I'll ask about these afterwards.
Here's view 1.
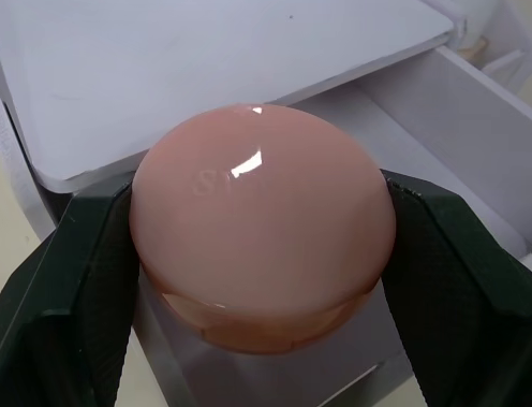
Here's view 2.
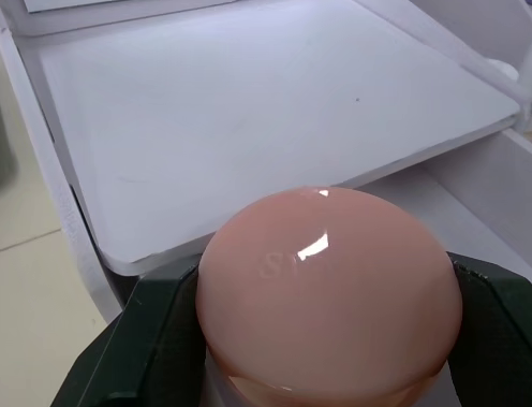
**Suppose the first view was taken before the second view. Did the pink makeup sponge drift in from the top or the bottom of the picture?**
The top.

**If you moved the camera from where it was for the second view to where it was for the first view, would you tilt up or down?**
Down.

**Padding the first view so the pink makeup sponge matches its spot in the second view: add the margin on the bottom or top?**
Top.

